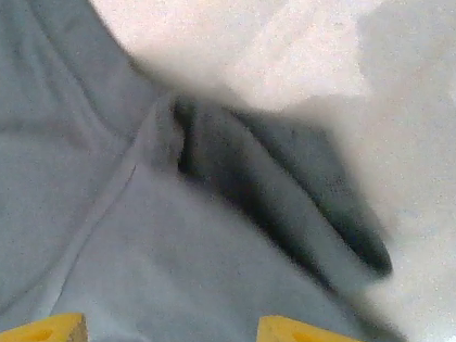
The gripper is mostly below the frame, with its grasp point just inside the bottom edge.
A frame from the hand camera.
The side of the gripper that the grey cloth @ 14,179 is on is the left.
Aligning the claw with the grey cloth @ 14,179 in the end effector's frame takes 3 inches to the left and 1 inch down.
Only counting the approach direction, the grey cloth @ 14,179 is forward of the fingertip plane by 5 inches.
